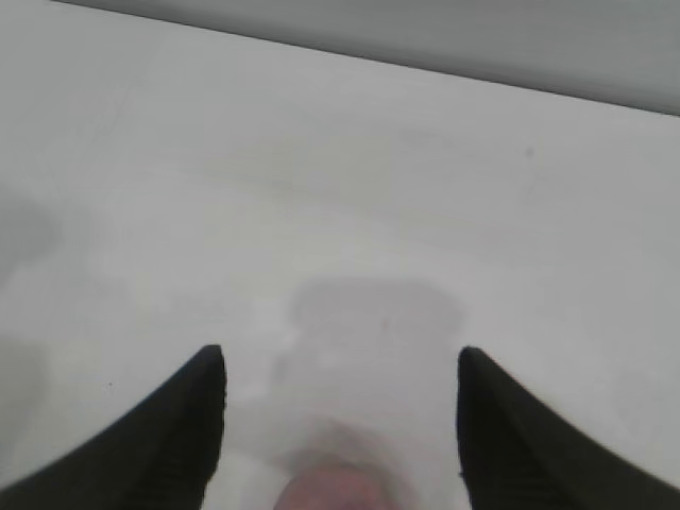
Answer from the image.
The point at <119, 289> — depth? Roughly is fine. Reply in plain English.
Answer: 30 centimeters from the camera.
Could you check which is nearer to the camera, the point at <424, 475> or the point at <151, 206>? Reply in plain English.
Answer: That's the point at <424, 475>.
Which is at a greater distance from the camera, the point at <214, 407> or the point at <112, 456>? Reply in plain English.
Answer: The point at <214, 407>, it's more distant.
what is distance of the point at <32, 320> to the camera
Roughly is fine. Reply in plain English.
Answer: Somewhere near 30 centimeters.
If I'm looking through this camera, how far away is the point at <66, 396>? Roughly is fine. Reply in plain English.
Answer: The point at <66, 396> sits about 29 centimeters away.
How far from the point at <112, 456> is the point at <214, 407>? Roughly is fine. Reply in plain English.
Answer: Best guess: 3 centimeters.
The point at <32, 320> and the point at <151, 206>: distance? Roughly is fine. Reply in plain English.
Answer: Close to 9 centimeters.
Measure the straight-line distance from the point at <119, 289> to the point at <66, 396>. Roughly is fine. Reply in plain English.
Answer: I get 6 centimeters.
